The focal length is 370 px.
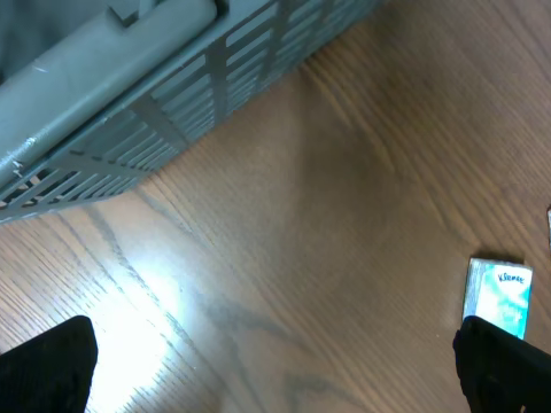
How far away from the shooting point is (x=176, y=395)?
344mm

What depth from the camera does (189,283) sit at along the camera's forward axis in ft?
1.137

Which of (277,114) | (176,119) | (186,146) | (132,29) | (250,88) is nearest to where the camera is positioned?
(132,29)

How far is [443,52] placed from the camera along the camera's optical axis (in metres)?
0.376

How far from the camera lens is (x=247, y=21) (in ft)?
0.434

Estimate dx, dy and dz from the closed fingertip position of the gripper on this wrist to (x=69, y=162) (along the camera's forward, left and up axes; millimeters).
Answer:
(57, 83, 52)

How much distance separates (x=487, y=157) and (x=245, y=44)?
1.037 feet

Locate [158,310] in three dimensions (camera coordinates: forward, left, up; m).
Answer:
(0.343, 0.108, -0.096)

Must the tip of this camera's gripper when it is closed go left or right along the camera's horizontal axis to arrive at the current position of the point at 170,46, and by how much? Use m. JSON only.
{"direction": "left", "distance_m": 0.030}

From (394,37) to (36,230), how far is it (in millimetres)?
387

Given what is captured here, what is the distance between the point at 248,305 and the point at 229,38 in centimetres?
26.3

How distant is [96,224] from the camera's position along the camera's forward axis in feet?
1.112

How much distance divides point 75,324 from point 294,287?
27.9cm

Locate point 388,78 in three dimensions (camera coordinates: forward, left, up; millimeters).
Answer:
(370, -112, 127)

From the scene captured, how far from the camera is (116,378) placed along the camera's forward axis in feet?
1.111

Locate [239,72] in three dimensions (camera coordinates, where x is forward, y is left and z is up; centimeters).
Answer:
(20.4, 2.0, 7.3)

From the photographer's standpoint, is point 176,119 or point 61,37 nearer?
point 176,119

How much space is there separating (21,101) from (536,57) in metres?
0.462

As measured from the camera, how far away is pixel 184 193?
1.139 feet

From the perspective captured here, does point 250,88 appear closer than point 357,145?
Yes

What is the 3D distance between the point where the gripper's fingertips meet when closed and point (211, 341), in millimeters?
276

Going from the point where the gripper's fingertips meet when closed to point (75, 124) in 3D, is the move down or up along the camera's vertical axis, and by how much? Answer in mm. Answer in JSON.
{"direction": "up", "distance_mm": 59}

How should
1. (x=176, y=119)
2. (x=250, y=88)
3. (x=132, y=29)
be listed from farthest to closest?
(x=250, y=88), (x=176, y=119), (x=132, y=29)

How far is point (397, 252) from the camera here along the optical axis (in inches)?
14.46

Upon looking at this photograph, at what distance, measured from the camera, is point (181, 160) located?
347 millimetres

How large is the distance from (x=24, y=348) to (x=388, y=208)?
33.5 centimetres
